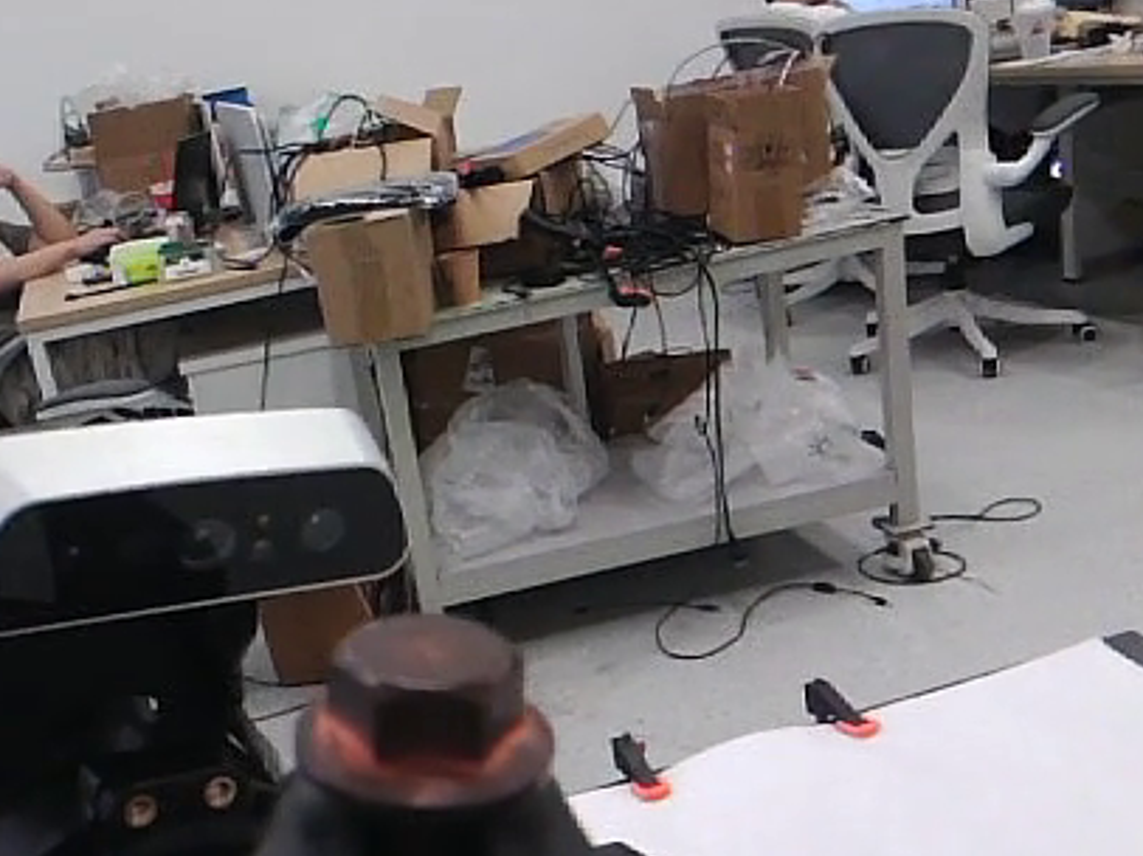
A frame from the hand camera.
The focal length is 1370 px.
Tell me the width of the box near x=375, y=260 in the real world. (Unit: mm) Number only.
184

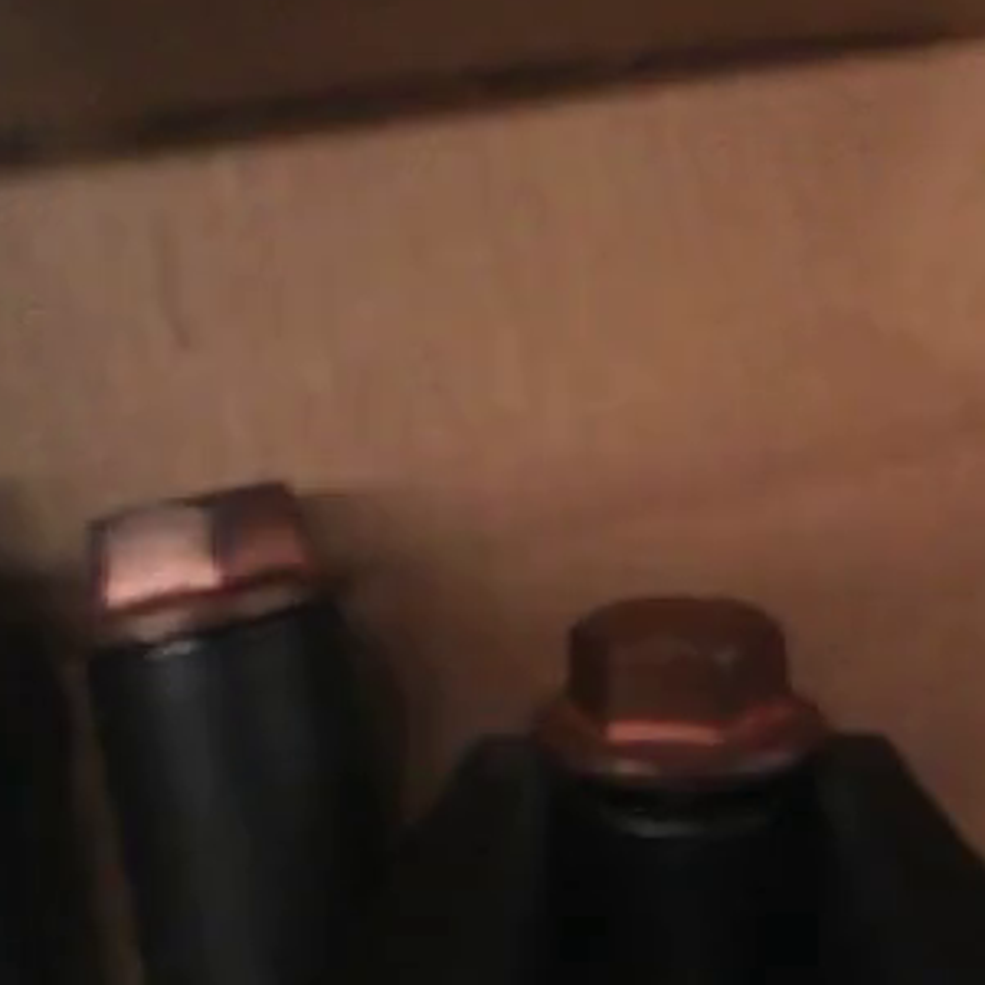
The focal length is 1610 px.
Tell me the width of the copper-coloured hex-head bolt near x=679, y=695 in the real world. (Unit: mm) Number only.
16

